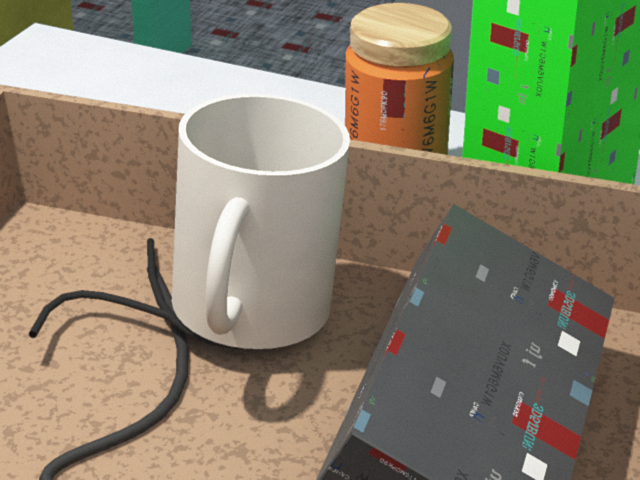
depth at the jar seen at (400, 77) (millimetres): 778
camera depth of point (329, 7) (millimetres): 3280
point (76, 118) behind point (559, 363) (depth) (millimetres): 154
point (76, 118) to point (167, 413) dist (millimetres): 200
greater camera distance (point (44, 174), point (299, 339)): point (44, 174)
